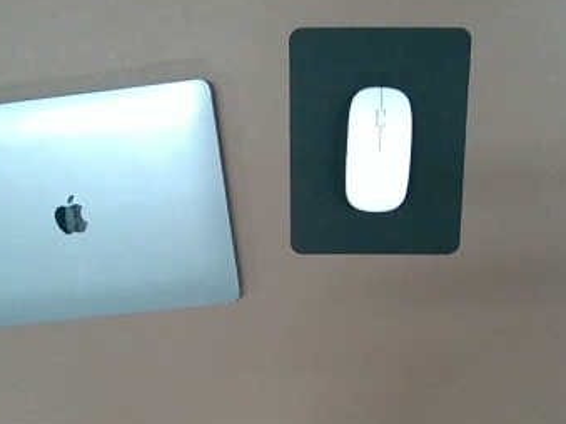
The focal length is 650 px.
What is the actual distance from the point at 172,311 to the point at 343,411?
0.673 ft

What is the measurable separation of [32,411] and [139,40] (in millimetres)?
394

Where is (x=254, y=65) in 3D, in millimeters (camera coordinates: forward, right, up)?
(611, -25, 132)

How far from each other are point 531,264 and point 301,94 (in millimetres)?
279

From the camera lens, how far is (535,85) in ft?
1.974

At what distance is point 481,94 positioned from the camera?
1.986 ft

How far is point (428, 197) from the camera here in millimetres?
622

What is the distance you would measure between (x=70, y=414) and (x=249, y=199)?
0.300 metres

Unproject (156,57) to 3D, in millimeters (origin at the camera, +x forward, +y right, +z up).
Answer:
(614, -115, 140)

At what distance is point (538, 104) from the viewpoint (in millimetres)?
604

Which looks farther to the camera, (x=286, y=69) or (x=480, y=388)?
(x=480, y=388)

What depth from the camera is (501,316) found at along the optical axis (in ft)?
2.090

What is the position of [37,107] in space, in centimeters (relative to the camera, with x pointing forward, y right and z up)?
(61.8, -22.6, 9.5)

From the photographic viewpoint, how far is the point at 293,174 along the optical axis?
0.625 m

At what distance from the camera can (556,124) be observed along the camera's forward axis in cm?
60.6

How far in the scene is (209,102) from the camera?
60.8 centimetres

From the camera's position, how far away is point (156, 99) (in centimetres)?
61.1

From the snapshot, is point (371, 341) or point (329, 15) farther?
point (371, 341)

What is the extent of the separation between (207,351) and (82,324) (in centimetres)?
13.0

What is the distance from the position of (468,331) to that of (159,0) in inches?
16.95

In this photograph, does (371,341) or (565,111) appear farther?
(371,341)
